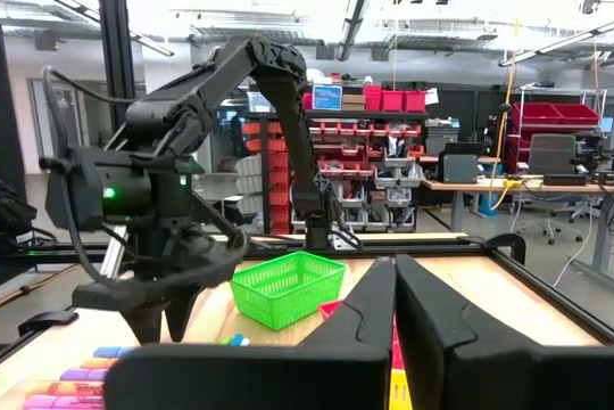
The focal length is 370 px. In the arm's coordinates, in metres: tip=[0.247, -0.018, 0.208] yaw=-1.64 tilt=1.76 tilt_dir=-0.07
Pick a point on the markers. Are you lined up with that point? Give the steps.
Markers: at (74, 386)
Spot straight below the gripper: below the picture
Error right in the picture ≈ -0.280 m
Error up in the picture ≈ 0.215 m
Picture right, in the arm's axes = (cos(yaw), sin(yaw)) = (cos(-1.64), sin(-1.64)) = (-0.069, -0.998)
Picture up, in the arm's axes = (-sin(yaw), cos(yaw)) = (0.998, -0.069)
Move = error right * picture right + error up * picture up = -0.280 * (-0.069, -0.998) + 0.215 * (0.998, -0.069) = (0.234, 0.265) m
Goal = tip + move = (0.247, -0.018) + (0.234, 0.265) = (0.481, 0.247) m
Distance to move = sqrt(0.234^2 + 0.265^2) = 0.354 m
Lined up (within 0.02 m)? 0.354 >= 0.02, so no
